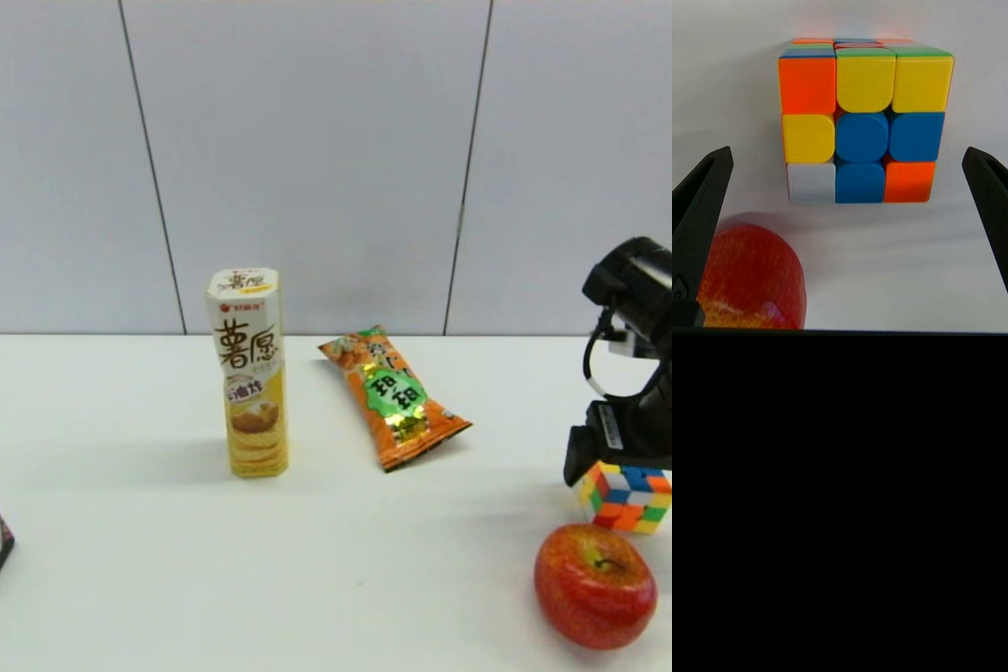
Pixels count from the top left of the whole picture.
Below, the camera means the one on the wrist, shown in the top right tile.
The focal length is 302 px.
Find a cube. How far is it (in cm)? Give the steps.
Position in the image: (863, 123)
Endpoints: (836, 137), (888, 137)
Apparent size = 888 - 836 = 52 px
True size ≈ 2.4 cm
Distance = focal length * true size / apparent size = 302 * 2.4 / 52 = 13.9 cm
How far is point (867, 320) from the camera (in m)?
0.284
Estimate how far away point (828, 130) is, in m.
0.135
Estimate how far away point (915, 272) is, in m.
0.265
